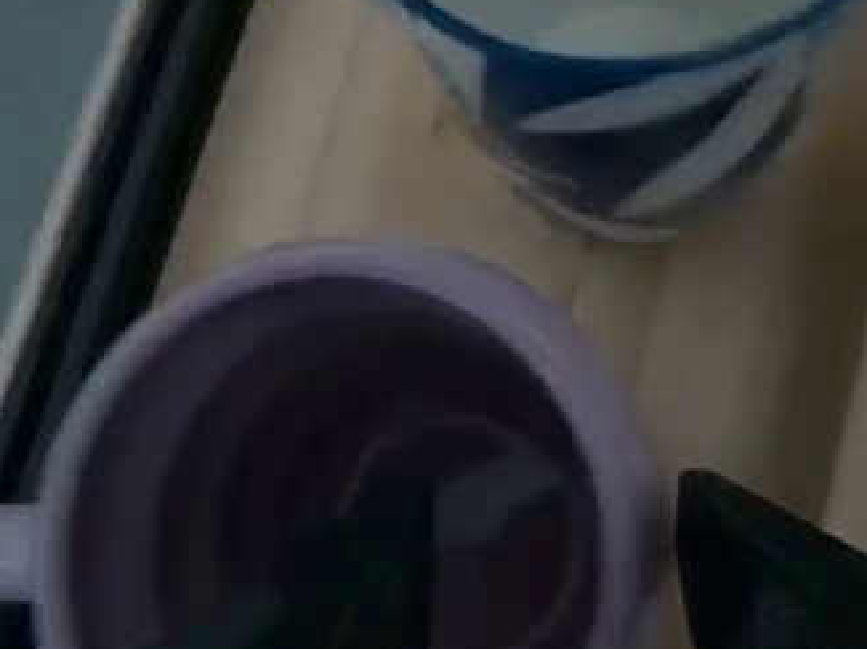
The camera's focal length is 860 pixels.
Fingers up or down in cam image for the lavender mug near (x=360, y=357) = up
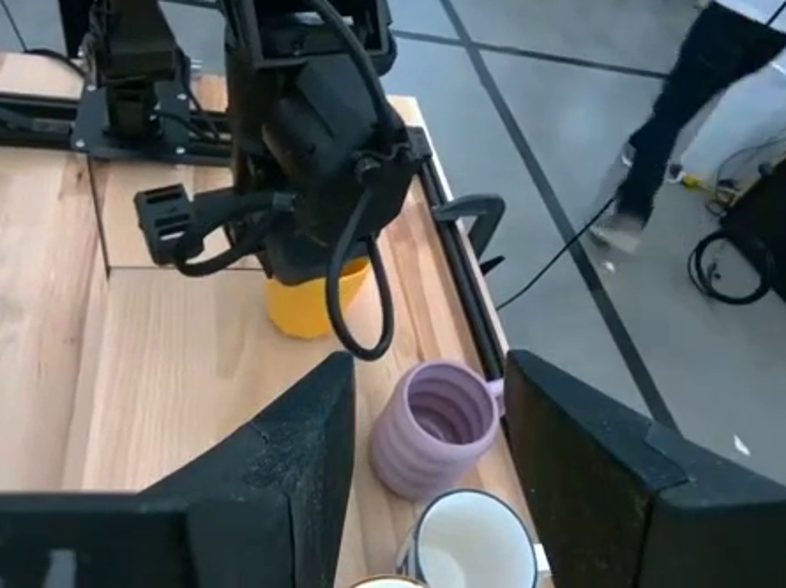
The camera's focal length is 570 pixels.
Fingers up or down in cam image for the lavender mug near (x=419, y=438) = down
